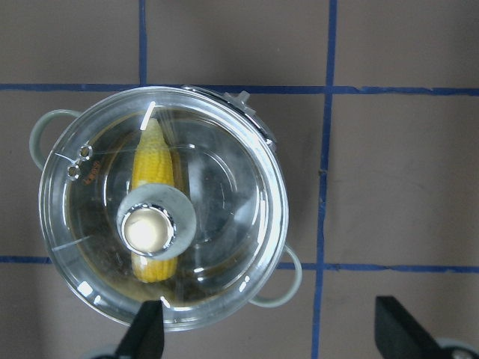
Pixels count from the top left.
Relative to the end effector, the corn located at x=152, y=162 falls on the left.
From where the picture was taken, the corn located at x=152, y=162 is about 38 centimetres away.
The vertical component of the corn located at x=152, y=162's offset from the gripper axis, in the wrist image, is 5 centimetres up.
